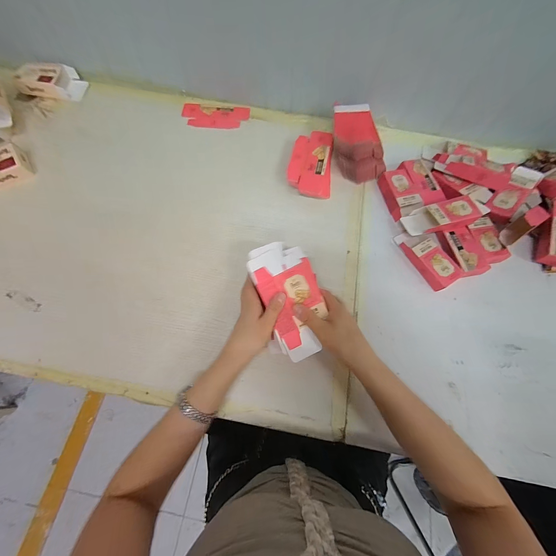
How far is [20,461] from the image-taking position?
946 millimetres

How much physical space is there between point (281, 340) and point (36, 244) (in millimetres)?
476

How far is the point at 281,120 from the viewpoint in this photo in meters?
0.610

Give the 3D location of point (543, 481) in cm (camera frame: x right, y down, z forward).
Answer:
(39.2, 30.0, 35.8)

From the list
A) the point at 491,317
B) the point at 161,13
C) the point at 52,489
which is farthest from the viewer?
the point at 52,489

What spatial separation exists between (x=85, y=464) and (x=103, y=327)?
944 mm

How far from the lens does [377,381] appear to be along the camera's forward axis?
30.6 cm

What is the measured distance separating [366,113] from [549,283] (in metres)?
0.498

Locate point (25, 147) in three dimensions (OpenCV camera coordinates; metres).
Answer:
(-0.557, -0.288, 0.535)

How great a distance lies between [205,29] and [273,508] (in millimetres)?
862

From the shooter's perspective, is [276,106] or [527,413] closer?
[527,413]

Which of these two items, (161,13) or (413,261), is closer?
(413,261)

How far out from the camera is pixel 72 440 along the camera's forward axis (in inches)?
38.34

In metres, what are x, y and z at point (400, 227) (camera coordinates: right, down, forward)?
(0.255, -0.105, 0.503)

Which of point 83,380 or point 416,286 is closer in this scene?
point 83,380

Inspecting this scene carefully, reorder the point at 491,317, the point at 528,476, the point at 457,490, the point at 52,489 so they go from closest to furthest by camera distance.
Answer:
the point at 457,490 → the point at 528,476 → the point at 491,317 → the point at 52,489

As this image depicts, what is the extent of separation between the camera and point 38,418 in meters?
0.983

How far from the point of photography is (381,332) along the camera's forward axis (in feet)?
1.405

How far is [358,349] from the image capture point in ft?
1.042

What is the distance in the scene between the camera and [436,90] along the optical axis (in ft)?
1.798

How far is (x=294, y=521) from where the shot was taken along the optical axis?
9.32 inches

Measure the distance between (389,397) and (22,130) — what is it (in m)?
0.924

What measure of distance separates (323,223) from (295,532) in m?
0.448
